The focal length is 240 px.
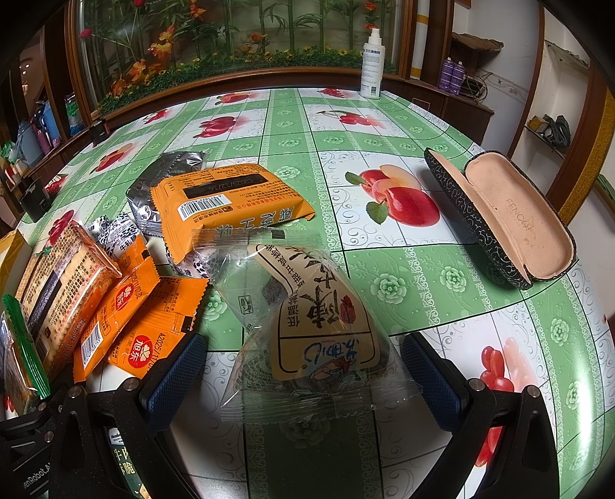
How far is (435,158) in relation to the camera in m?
0.166

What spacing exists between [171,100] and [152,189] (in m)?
1.186

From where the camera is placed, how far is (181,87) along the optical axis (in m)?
0.797

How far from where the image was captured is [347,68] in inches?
34.69

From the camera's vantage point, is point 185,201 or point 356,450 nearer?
point 356,450

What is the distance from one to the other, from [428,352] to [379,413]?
3.8 cm

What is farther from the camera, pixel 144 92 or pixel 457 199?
pixel 144 92

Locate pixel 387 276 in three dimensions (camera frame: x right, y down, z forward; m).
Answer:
(0.051, 0.007, 0.138)

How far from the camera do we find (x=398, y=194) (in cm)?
18.7

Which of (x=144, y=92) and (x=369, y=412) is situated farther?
(x=144, y=92)

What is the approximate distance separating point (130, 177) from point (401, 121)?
1.352 ft

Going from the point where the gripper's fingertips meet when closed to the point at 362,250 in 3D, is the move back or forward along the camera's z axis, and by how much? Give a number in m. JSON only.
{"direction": "forward", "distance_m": 0.021}

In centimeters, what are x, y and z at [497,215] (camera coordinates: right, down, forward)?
(17.5, -4.5, 15.7)

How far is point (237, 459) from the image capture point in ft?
0.256

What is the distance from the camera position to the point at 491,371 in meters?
0.097

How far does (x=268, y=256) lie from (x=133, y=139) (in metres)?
0.458

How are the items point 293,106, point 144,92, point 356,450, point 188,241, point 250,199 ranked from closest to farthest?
1. point 356,450
2. point 188,241
3. point 250,199
4. point 293,106
5. point 144,92

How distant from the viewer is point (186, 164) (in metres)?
0.177

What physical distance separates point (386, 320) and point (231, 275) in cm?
8.4

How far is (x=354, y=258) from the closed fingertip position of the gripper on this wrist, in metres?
0.053

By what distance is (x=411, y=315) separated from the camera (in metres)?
0.122

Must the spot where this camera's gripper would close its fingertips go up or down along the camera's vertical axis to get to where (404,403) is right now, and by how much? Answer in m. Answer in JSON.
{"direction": "down", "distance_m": 0.032}

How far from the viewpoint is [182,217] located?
0.120m

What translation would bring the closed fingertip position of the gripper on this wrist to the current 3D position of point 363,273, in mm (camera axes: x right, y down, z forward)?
(35, -31, 10)

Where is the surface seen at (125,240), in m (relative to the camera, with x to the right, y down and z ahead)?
(-0.133, -0.018, 0.139)

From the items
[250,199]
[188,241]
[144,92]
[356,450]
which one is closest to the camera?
[356,450]

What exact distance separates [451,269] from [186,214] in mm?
173
